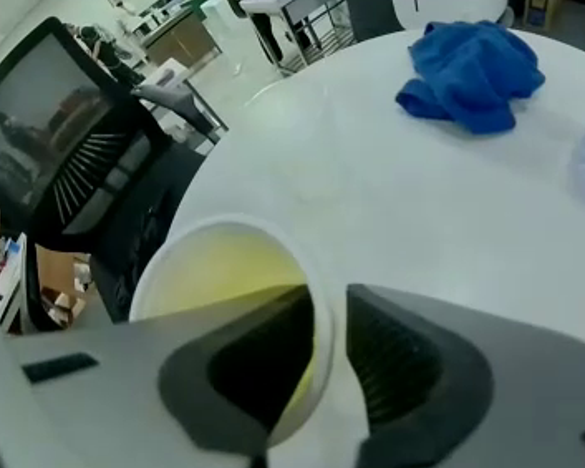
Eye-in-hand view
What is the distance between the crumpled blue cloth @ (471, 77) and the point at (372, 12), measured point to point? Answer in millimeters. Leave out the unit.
1086
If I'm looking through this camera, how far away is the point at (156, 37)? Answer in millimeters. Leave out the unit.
2167
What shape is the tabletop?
The tabletop is round.
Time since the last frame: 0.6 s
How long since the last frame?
0.6 s
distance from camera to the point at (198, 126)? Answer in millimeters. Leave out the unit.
438
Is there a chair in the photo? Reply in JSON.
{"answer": "yes"}
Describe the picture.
A gripper is over a white container with a yellowish inside on a white table, with a crumpled blue cloth on the table and a black mesh chair beside it.
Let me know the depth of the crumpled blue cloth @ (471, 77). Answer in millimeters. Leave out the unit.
120
